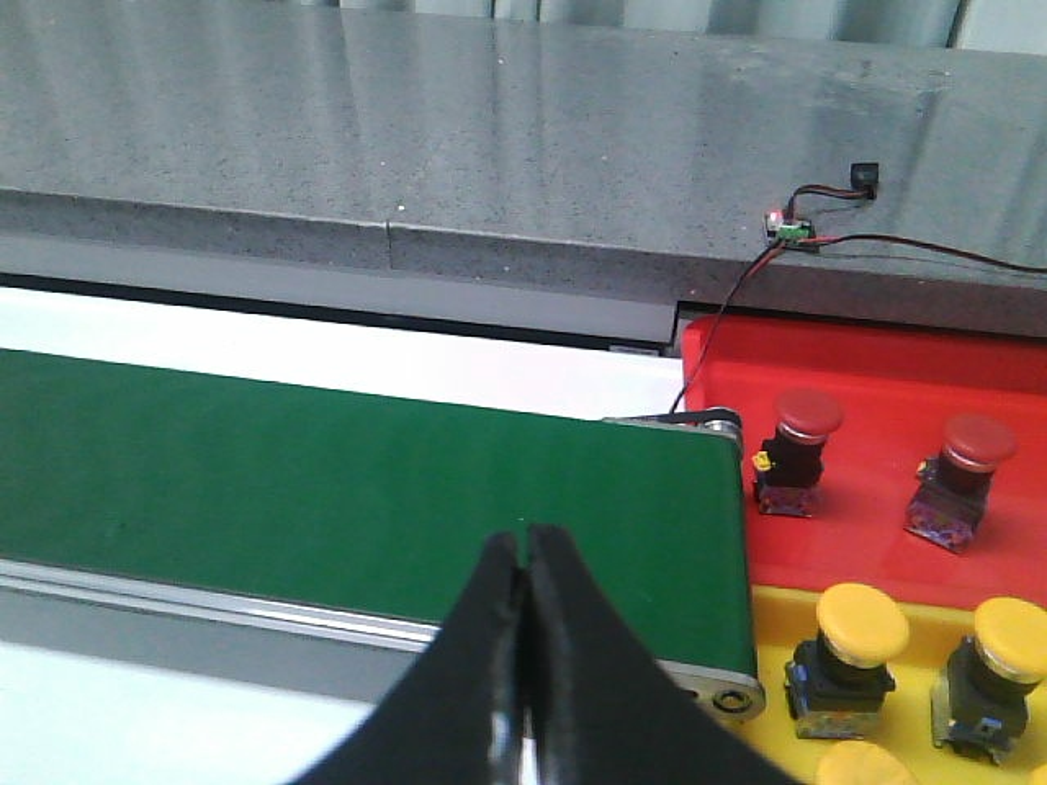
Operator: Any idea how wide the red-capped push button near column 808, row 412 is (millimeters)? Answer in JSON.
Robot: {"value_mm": 35}
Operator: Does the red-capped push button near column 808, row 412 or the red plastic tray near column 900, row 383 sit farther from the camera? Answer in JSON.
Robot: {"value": "red plastic tray"}
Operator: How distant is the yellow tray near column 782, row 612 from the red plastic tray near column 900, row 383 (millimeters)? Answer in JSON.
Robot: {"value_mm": 263}
